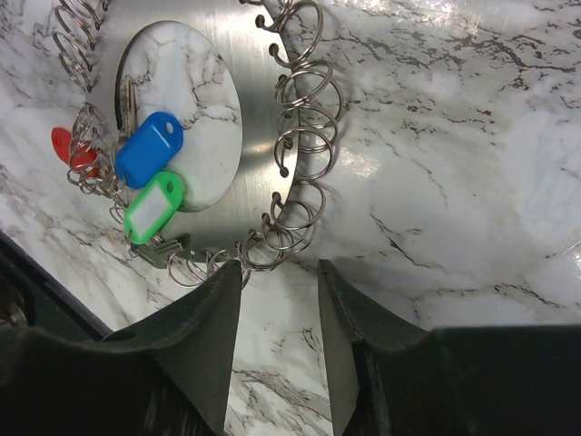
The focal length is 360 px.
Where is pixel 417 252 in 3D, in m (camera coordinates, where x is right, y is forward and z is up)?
(0.046, 0.131, -0.012)

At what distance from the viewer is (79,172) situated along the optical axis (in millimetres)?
220

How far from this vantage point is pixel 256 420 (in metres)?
0.219

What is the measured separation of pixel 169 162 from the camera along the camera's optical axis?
184 millimetres

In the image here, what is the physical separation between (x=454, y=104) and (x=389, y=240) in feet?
0.171

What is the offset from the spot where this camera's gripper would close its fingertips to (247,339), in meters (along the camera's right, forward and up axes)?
(-0.019, 0.049, -0.047)

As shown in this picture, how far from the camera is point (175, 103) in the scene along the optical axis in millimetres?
169

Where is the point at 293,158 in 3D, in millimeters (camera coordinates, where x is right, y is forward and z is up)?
(0, 138, 24)

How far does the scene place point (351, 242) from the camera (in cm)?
14.4

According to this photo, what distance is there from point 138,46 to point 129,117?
3.5cm

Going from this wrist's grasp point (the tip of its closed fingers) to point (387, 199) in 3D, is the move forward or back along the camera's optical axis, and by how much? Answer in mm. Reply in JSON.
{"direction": "back", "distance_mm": 19}

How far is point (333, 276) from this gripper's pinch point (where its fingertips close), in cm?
3.6

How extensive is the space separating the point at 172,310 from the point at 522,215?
10.7cm

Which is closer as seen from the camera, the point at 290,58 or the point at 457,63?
the point at 457,63

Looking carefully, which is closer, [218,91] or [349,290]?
[349,290]

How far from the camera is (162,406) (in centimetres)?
6.1

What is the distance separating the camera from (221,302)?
105 millimetres

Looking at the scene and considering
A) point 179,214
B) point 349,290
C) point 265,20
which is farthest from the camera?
point 179,214

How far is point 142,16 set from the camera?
16.2 centimetres

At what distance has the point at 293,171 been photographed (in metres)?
0.139

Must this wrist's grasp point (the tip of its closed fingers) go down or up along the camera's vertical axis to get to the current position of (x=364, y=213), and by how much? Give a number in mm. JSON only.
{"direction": "up", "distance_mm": 22}

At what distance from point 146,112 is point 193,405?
0.152m

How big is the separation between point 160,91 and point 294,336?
13.7 cm

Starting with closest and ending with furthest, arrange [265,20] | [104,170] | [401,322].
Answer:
[401,322] → [265,20] → [104,170]

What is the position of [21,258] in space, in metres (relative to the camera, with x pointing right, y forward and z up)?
(-0.259, 0.336, -0.037)

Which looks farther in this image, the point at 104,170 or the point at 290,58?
the point at 104,170

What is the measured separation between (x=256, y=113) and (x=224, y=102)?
0.019m
